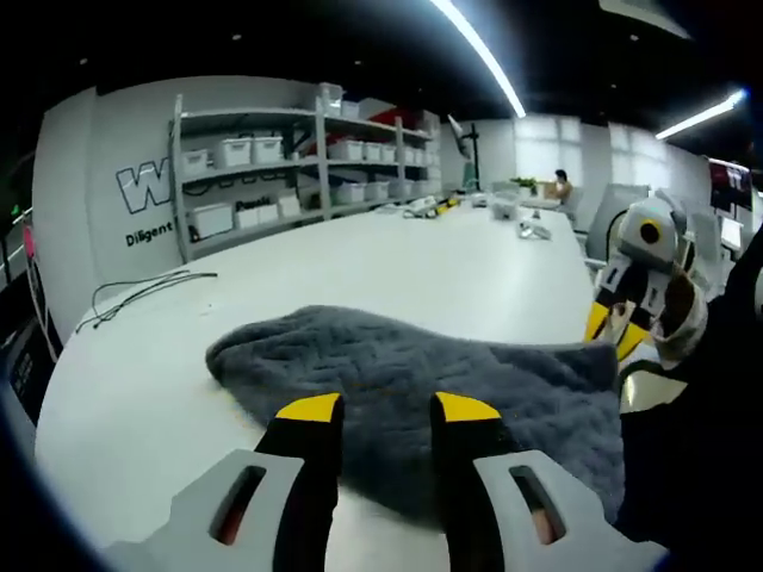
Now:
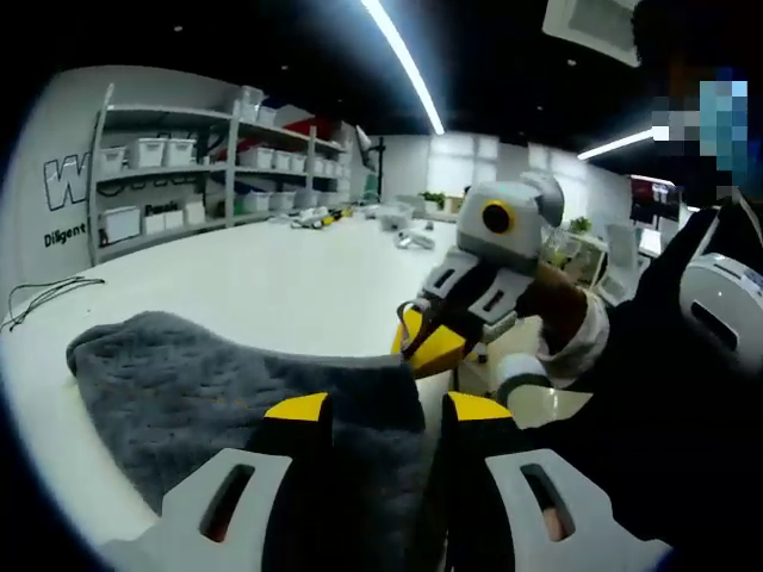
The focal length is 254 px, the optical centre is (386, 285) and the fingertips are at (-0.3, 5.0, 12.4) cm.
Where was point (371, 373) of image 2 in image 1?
[594, 353]
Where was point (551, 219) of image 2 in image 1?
[679, 230]
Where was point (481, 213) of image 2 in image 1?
[639, 229]
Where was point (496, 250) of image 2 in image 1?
[648, 257]
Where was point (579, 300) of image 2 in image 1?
[689, 291]
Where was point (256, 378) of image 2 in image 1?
[490, 365]
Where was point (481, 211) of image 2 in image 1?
[639, 227]
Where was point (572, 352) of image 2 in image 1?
[681, 335]
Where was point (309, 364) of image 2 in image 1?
[529, 349]
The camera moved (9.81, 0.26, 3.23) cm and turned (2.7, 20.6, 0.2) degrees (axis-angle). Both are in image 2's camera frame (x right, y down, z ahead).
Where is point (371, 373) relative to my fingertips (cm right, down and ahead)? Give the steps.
In image 1: (594, 353)
Lens distortion: too large to triangulate
Depth ≈ 14.2 cm
Right of the camera ≈ -0.8 cm
Down from the camera ≈ 5.2 cm
Offset = (right, down, depth) − fingertips = (-0.8, 5.2, 14.2) − (-0.3, 5.0, 12.4) = (-0.5, 0.2, 1.8) cm
Between the fingers? no
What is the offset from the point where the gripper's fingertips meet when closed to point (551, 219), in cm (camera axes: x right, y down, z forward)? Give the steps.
In image 1: (679, 230)
Lens distortion: too large to triangulate
Depth ≈ 16.3 cm
Right of the camera ≈ 12.9 cm
Down from the camera ≈ -5.1 cm
Offset = (right, down, depth) − fingertips = (12.9, -5.1, 16.3) − (-0.3, 5.0, 12.4) = (13.2, -10.1, 3.9) cm
Between the fingers? no
